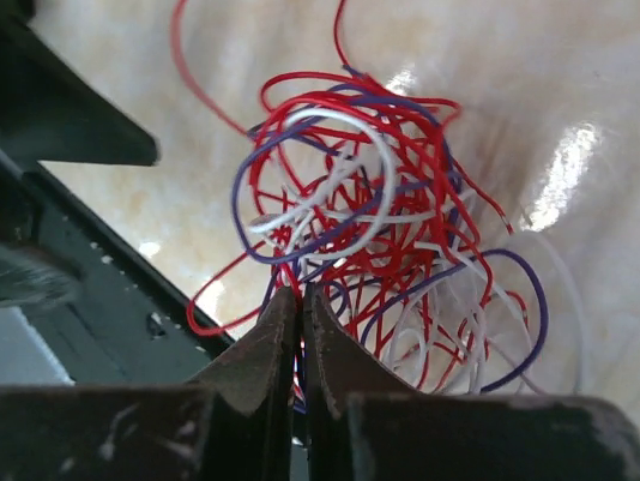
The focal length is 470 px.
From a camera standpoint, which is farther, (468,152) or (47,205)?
(47,205)

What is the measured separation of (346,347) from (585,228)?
9.8cm

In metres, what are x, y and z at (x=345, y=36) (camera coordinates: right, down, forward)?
(0.011, -0.084, 0.192)

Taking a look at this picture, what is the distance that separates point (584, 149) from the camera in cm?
14.6

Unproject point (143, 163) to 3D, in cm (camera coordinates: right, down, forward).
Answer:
(-8.8, -3.8, 23.1)

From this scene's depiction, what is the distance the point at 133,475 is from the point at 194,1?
0.862ft

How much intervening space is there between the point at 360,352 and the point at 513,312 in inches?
3.66

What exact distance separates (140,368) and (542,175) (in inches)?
10.32

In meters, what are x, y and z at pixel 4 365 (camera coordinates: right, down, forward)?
(-0.307, 0.121, 0.449)

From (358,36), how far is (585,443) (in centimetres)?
18.4

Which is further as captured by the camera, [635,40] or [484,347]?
[484,347]

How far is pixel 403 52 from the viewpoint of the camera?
17.8cm

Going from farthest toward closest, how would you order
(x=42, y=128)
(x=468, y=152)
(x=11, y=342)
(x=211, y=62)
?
(x=11, y=342) → (x=211, y=62) → (x=42, y=128) → (x=468, y=152)

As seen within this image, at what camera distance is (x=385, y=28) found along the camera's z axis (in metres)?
0.181

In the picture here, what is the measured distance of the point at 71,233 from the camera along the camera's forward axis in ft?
1.141

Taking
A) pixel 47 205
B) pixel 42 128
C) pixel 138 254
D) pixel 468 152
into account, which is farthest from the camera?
pixel 47 205

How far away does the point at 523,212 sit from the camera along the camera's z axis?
6.24 inches

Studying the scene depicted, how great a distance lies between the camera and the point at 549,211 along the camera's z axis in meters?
0.153

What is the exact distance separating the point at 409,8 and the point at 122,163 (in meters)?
0.152

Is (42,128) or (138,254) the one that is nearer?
(42,128)

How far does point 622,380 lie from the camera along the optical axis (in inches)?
5.75

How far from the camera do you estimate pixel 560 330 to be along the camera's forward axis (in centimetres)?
15.5

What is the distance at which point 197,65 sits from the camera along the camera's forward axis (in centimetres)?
24.9
